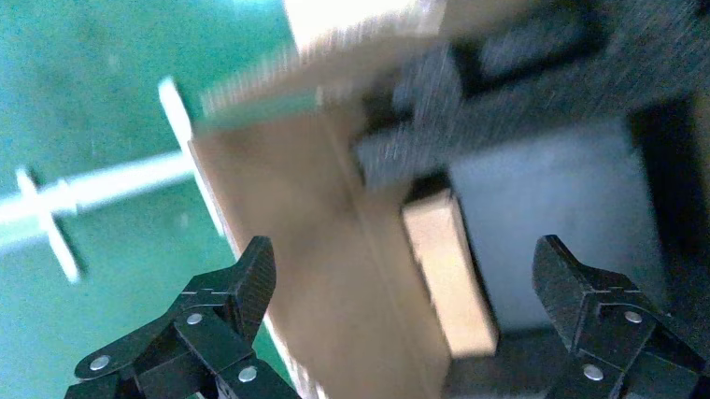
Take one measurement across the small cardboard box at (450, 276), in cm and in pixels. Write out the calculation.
Actual size: about 5.3 cm
Edge pixels: (426, 284), (474, 270)
Size in pixels = sqrt((474 - 426)^2 + (284 - 270)^2) = 50 px
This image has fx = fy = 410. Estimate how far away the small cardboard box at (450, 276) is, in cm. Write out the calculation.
Depth = focal length * actual size / size in pixels = 410 * 5.3 / 50 = 43.5 cm
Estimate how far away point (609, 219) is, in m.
0.374
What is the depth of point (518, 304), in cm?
43.9
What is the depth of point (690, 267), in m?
0.431
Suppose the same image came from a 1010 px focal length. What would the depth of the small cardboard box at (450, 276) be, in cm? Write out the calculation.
Depth = focal length * actual size / size in pixels = 1010 * 5.3 / 50 = 107.1 cm
